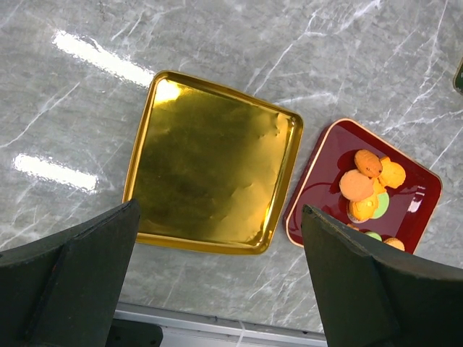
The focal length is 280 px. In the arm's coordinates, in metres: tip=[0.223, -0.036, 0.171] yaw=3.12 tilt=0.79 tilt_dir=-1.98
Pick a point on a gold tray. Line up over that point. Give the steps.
Gold tray: at (213, 159)
Going straight down, the gripper lands at: (170, 168)
Offset right in the picture ~ 0.047 m
Offset up in the picture ~ 0.009 m
Picture right, in the arm's axes = (cos(yaw), sin(yaw)) = (cos(3.12), sin(3.12)) = (-1.000, 0.022)
Picture up, in the arm's axes = (-sin(yaw), cos(yaw)) = (-0.022, -1.000)
Move = offset right * picture right + offset up * picture up = 0.047 * (-1.000, 0.022) + 0.009 * (-0.022, -1.000) = (-0.047, -0.008) m
Goal = tip + move = (0.223, -0.036) + (-0.047, -0.008) = (0.176, -0.044) m
Length of the move = sqrt((-0.047)**2 + (-0.008)**2) = 0.048 m
Already lined up (within 0.02 m)? 0.048 >= 0.02, so no
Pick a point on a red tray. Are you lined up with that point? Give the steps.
Red tray: at (414, 200)
Going straight down, the gripper lands at: (170, 168)
Offset right in the picture ~ 0.365 m
Offset up in the picture ~ -0.062 m
Picture right, in the arm's axes = (cos(yaw), sin(yaw)) = (cos(3.12), sin(3.12)) = (-1.000, 0.022)
Picture up, in the arm's axes = (-sin(yaw), cos(yaw)) = (-0.022, -1.000)
Move = offset right * picture right + offset up * picture up = 0.365 * (-1.000, 0.022) + (-0.062) * (-0.022, -1.000) = (-0.364, 0.070) m
Goal = tip + move = (0.223, -0.036) + (-0.364, 0.070) = (-0.141, 0.034) m
Length of the move = sqrt((-0.364)**2 + 0.070**2) = 0.371 m
Lined up (within 0.02 m)? 0.371 >= 0.02, so no
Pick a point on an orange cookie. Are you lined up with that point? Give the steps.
Orange cookie: at (369, 164)
Going straight down, the gripper lands at: (170, 168)
Offset right in the picture ~ 0.247 m
Offset up in the picture ~ -0.001 m
Picture right, in the arm's axes = (cos(yaw), sin(yaw)) = (cos(3.12), sin(3.12)) = (-1.000, 0.022)
Picture up, in the arm's axes = (-sin(yaw), cos(yaw)) = (-0.022, -1.000)
Move = offset right * picture right + offset up * picture up = 0.247 * (-1.000, 0.022) + (-0.001) * (-0.022, -1.000) = (-0.247, 0.006) m
Goal = tip + move = (0.223, -0.036) + (-0.247, 0.006) = (-0.024, -0.030) m
Length of the move = sqrt((-0.247)**2 + 0.006**2) = 0.247 m
Lined up (within 0.02 m)? 0.247 >= 0.02, so no
